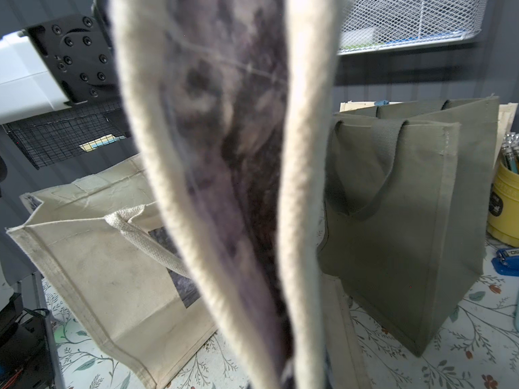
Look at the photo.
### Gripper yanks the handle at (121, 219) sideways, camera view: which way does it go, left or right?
right

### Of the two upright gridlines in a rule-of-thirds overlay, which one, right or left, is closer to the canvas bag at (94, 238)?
left

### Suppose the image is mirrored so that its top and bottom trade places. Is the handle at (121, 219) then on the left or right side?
left

